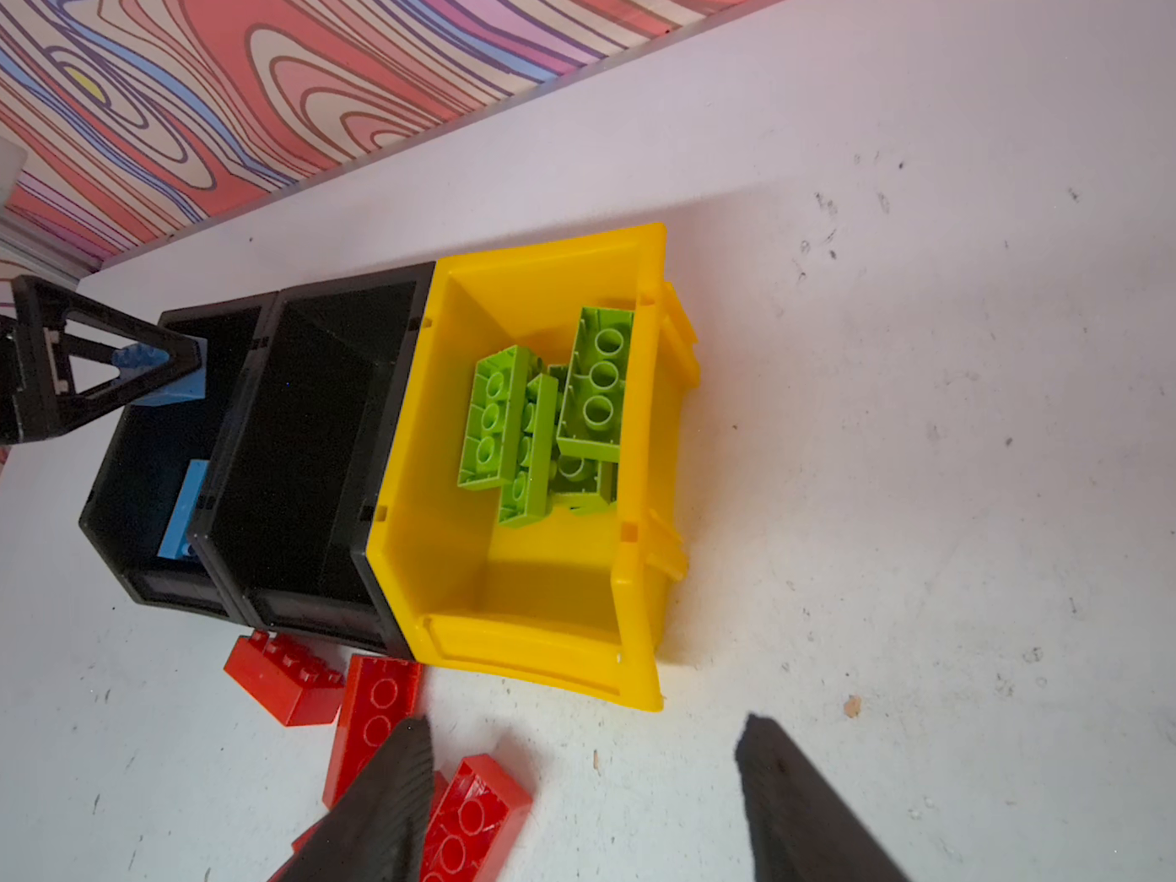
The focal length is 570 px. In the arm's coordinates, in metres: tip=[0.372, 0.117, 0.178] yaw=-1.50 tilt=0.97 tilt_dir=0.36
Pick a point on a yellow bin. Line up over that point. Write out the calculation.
Yellow bin: at (545, 634)
Where the gripper would land: (751, 737)
Offset right in the picture ≈ -0.074 m
Offset up in the picture ≈ 0.036 m
Picture right, in the arm's axes = (cos(yaw), sin(yaw)) = (cos(-1.50), sin(-1.50)) = (0.071, -0.997)
Picture up, in the arm's axes = (-sin(yaw), cos(yaw)) = (0.997, 0.071)
Move = offset right * picture right + offset up * picture up = -0.074 * (0.071, -0.997) + 0.036 * (0.997, 0.071) = (0.031, 0.076) m
New position = tip + move = (0.372, 0.117) + (0.031, 0.076) = (0.403, 0.193) m
Distance to move = sqrt(0.031^2 + 0.076^2) = 0.082 m
Lined up before moving (within 0.02 m)? 0.082 >= 0.02, so no
